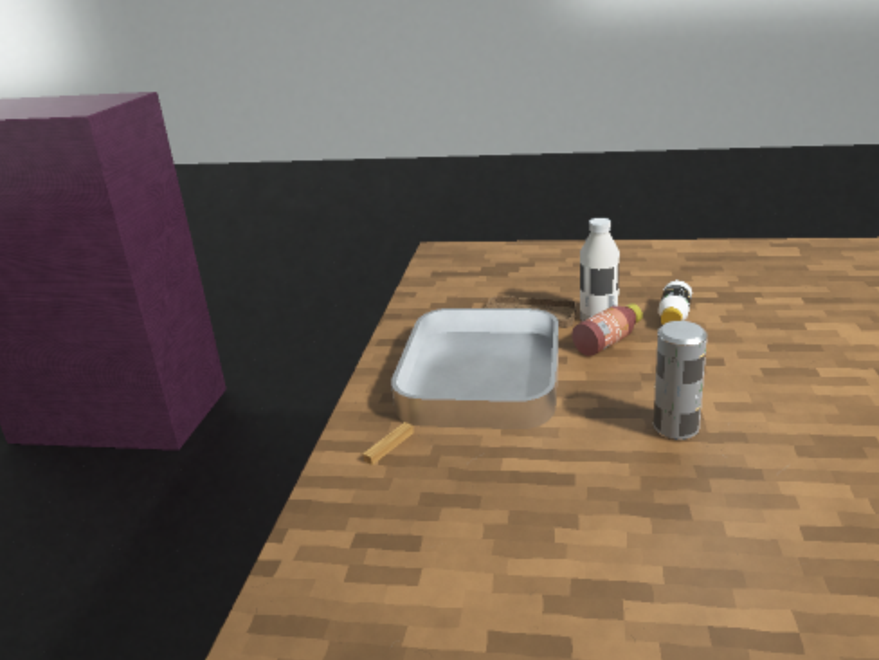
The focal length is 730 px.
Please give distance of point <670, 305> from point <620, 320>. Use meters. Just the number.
0.09
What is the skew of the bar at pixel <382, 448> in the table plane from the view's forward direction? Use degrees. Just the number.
41
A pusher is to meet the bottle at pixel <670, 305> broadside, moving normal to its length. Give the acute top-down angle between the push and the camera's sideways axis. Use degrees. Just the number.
25
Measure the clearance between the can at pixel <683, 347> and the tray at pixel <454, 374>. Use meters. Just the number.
0.12
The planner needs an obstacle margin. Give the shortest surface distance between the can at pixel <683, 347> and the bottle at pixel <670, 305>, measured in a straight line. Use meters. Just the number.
0.21
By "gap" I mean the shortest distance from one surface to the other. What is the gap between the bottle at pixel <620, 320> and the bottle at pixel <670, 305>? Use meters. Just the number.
0.03
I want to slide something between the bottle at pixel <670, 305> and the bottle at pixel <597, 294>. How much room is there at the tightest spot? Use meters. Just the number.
0.06
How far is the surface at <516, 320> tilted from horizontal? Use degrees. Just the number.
88
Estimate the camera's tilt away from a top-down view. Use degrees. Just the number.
62
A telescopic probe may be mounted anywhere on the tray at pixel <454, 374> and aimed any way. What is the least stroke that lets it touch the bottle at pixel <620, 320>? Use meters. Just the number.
0.02
